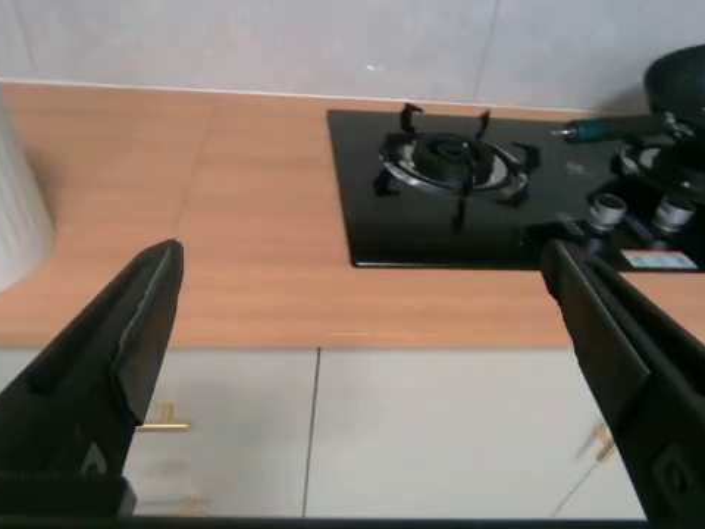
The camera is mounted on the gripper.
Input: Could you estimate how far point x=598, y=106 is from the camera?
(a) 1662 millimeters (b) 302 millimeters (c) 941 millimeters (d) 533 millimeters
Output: (c)
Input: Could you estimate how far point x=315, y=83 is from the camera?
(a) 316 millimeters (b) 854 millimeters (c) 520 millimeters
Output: (b)
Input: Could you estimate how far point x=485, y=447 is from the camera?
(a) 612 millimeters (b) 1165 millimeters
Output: (a)
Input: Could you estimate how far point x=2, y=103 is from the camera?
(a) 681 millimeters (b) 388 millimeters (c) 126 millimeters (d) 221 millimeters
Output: (b)
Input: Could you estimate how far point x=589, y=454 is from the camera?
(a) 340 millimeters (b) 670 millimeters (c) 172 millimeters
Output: (b)
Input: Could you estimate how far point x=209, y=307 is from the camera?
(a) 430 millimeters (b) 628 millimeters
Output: (a)
